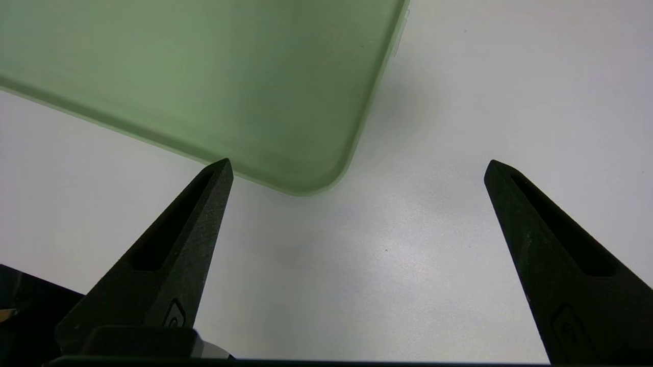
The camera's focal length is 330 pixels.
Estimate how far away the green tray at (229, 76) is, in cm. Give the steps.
Real span ≈ 25.3 cm
Edge pixels: (26, 97), (372, 97)
Span in pixels = 372 - 26 = 346 px
Distance = focal length · real span / span in pixels = 330 · 25.3 / 346 = 24.1 cm
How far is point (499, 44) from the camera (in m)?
0.216
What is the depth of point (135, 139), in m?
0.243
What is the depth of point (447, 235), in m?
0.239
